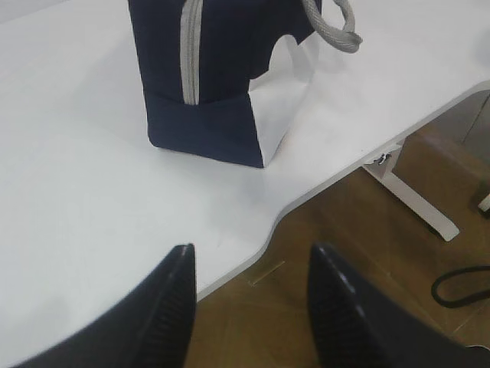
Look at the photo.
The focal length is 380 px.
Query: how far up or down should you move the gripper, in its own frame, to line up on the grey webbing handle located at (344,40)? Measure in centimetres. Format: JSON Use signs: + is up.
Result: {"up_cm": 6.0}
Query: side-to-side offset of the grey webbing handle located at (344,40) from fingertips
Measure in centimetres. Format: JSON Count right as positive.
Result: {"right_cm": 8.7}
Query: Going 60 cm along the direction the fingers point: short of the grey webbing handle located at (344,40) still? Format: JSON
Result: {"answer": false}
